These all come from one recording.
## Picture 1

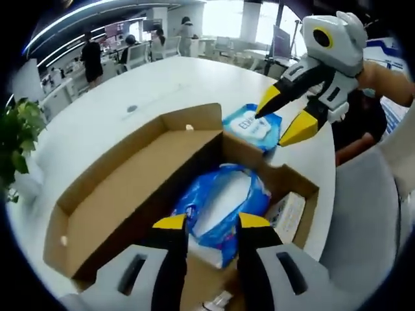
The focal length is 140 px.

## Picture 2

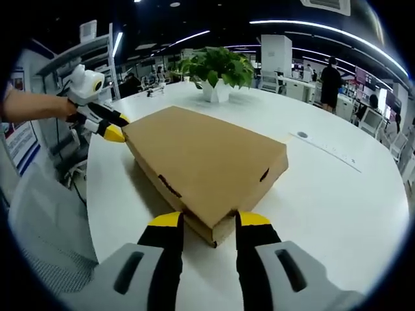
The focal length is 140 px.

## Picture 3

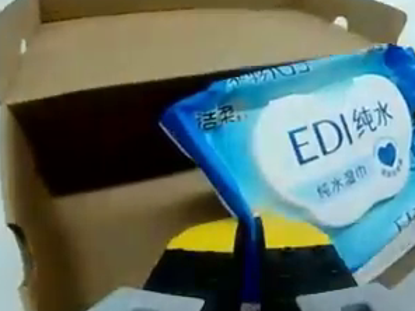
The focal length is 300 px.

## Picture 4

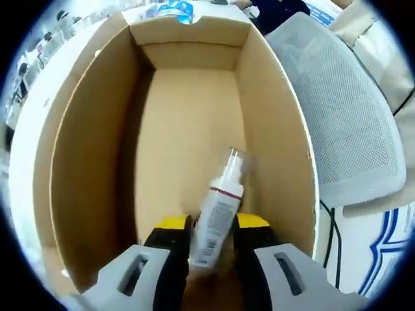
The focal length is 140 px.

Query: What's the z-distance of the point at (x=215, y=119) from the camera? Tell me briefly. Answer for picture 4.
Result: The depth is 0.157 metres.
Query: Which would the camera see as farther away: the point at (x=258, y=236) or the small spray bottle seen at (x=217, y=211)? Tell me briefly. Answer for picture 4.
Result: The farther one is the small spray bottle seen at (x=217, y=211).
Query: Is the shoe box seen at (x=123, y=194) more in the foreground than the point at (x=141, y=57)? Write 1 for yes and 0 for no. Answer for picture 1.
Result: 1
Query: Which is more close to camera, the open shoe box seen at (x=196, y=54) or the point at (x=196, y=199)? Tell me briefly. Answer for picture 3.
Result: the open shoe box seen at (x=196, y=54)
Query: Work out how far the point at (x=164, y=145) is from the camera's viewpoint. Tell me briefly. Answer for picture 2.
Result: The point at (x=164, y=145) sits about 0.190 metres away.
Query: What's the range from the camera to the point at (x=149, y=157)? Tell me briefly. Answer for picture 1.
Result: About 0.194 metres.
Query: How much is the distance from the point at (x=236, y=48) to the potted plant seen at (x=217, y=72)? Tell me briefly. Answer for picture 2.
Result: The distance is about 6.257 metres.
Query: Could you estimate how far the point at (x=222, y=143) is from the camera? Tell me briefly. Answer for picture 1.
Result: Its depth is about 0.189 metres.
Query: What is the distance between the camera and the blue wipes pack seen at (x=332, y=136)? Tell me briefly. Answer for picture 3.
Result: 0.137 metres, roughly.
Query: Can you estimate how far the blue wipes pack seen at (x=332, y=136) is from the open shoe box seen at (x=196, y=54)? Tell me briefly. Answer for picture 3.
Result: approx 0.100 metres
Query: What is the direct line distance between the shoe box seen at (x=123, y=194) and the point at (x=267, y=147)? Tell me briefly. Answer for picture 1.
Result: It comes to 0.242 metres.
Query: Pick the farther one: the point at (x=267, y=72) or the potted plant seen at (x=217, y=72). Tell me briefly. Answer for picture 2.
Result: It would be the point at (x=267, y=72).
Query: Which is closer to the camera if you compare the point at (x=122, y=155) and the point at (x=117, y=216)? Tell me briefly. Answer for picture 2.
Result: The point at (x=117, y=216), it seems.
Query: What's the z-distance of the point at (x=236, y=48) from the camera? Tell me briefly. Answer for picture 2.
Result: The camera is 4.781 metres from the point at (x=236, y=48).
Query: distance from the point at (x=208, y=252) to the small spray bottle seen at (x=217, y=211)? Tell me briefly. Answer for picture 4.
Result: ~0.035 metres
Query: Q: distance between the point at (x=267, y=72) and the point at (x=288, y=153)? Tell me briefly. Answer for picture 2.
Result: Straight line: 3.263 metres.
